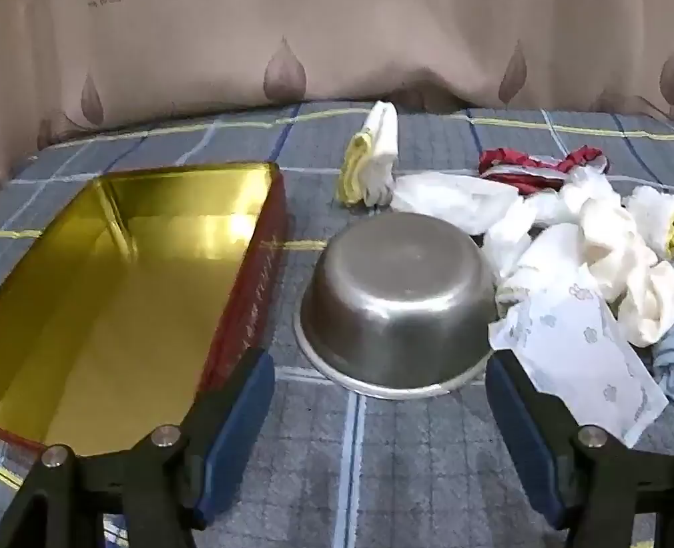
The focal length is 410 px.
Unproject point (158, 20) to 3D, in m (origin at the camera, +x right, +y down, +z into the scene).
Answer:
(-0.223, -0.294, 0.388)

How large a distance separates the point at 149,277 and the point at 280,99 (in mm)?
296

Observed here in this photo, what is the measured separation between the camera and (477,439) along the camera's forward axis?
0.174 m

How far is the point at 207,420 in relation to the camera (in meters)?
0.082

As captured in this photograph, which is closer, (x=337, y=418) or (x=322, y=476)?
(x=322, y=476)

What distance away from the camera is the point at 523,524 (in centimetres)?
13.7

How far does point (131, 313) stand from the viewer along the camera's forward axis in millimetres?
251

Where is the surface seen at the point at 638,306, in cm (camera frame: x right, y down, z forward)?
(15.4, 2.0, 16.9)

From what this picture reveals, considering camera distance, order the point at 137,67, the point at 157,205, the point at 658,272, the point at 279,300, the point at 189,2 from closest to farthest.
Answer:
the point at 658,272
the point at 279,300
the point at 157,205
the point at 189,2
the point at 137,67

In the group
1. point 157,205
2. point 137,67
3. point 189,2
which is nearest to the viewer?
point 157,205

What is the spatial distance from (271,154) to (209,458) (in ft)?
1.211

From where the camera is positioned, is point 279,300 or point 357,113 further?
point 357,113

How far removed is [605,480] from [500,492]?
0.114m

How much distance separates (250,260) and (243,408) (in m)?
0.136

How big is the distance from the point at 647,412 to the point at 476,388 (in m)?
0.099

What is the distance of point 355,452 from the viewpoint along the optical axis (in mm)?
177

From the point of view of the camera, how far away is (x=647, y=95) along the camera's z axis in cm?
41.0

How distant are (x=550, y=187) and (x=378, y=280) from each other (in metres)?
0.185

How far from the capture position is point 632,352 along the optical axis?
172 millimetres

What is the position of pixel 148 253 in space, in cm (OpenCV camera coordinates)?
(-14.7, -1.4, 29.6)

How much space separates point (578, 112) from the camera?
43.2 cm

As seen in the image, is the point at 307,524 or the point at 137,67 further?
the point at 137,67

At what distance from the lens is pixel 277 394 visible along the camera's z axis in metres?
0.206
